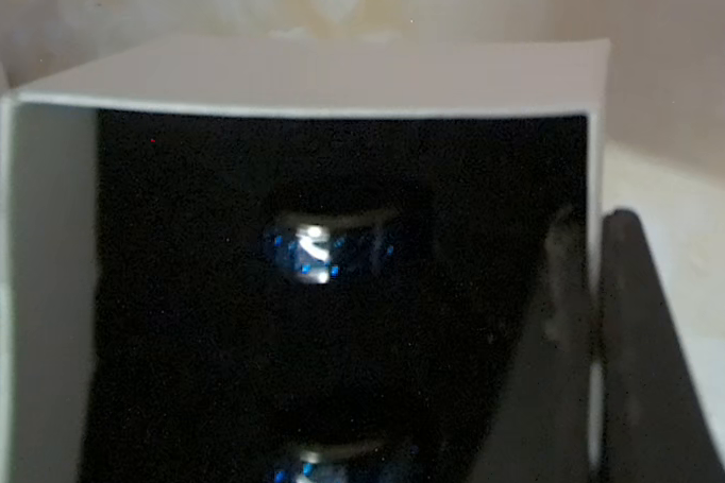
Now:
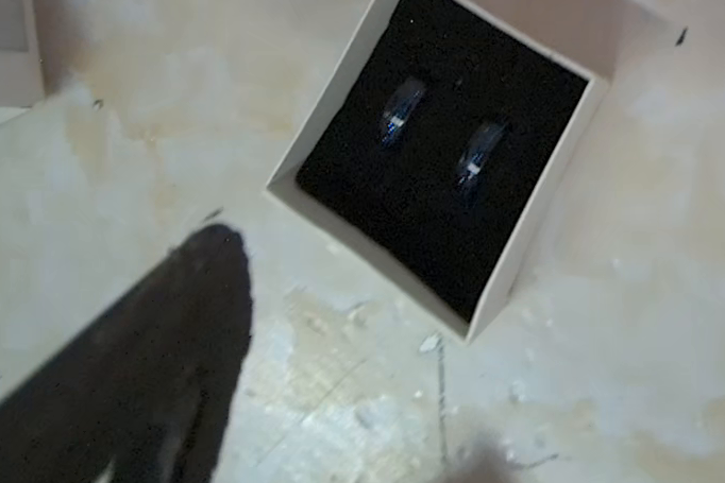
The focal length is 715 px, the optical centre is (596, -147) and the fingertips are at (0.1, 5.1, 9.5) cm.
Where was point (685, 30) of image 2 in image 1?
out of view
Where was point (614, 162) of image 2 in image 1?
[721, 181]
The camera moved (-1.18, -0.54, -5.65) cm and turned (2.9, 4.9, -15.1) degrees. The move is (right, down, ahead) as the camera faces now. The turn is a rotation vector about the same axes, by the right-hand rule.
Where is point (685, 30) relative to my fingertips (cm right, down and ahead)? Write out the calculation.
In image 1: out of view, so can't triangulate
Depth by eye ~ 23.6 cm
Right of the camera ~ 2.9 cm
Down from the camera ~ 5.5 cm
From the fingertips = (right, down, depth) - fingertips = (2.9, 5.5, 23.6) - (0.1, 5.1, 9.5) = (2.8, 0.4, 14.1) cm
If I closed now, would that point be between the fingertips? no
